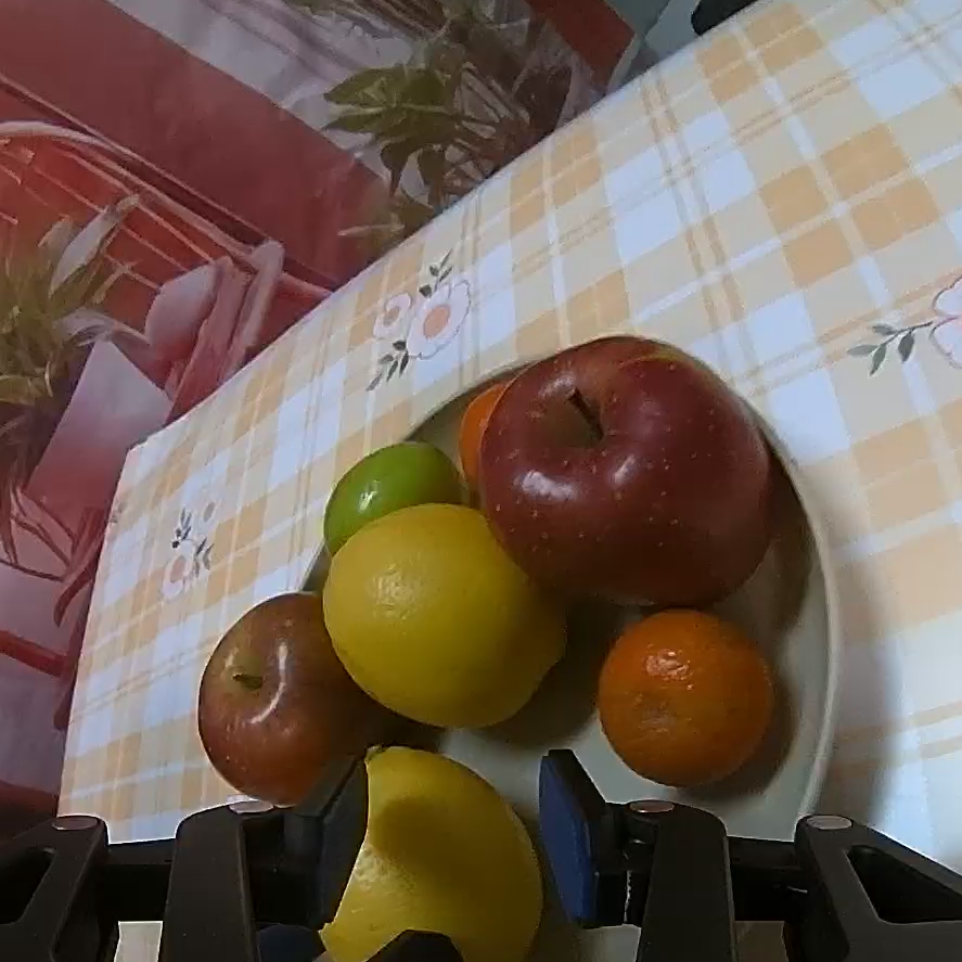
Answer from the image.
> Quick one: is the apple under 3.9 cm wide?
no
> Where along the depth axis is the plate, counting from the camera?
15.0 cm
